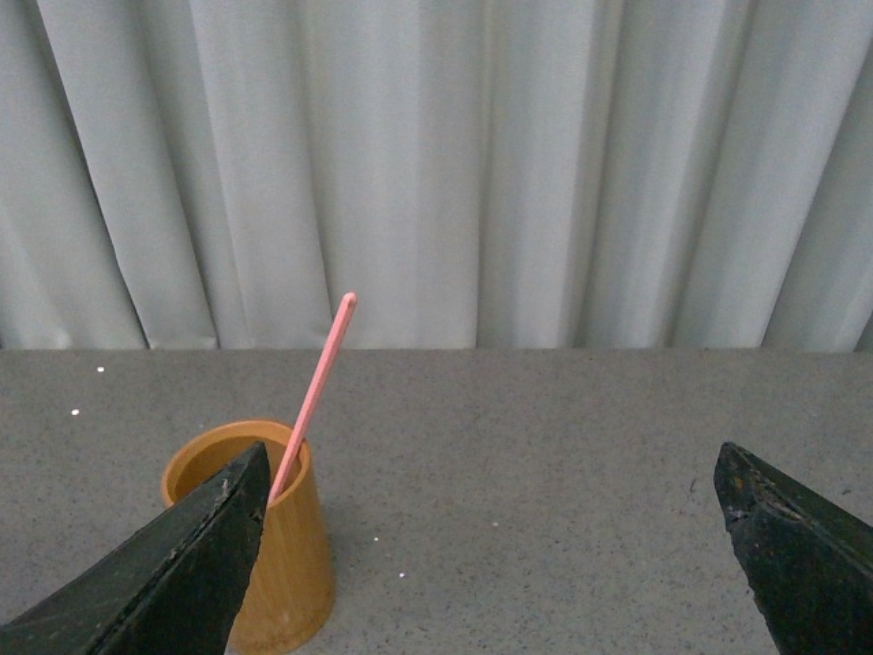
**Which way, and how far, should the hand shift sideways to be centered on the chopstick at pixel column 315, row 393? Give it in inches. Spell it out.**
Three inches to the left

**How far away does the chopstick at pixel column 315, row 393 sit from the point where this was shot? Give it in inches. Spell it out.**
Twelve inches

